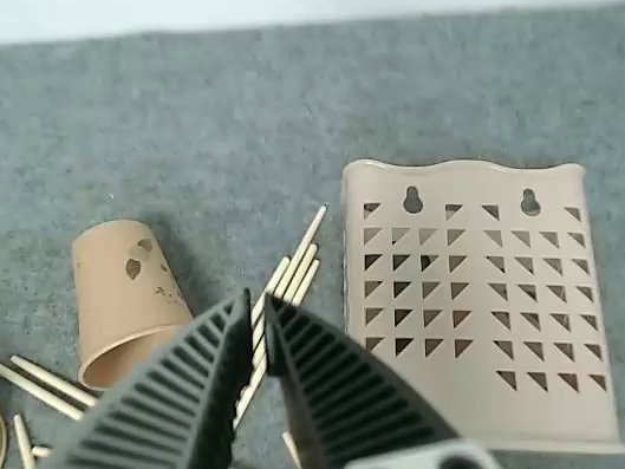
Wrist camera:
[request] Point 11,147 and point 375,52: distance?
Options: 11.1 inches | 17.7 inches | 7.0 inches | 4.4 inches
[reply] 11.1 inches
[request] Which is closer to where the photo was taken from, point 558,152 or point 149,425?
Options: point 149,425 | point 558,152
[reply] point 149,425
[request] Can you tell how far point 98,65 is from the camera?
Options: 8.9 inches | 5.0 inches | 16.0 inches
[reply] 16.0 inches
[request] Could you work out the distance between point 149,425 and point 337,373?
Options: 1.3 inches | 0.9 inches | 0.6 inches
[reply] 1.3 inches
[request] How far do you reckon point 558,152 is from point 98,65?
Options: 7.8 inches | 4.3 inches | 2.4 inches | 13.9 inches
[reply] 13.9 inches
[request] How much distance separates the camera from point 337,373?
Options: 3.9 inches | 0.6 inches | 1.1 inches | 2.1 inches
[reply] 3.9 inches
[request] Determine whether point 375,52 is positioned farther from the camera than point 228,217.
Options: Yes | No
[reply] Yes
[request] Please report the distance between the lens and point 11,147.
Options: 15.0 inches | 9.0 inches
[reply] 15.0 inches
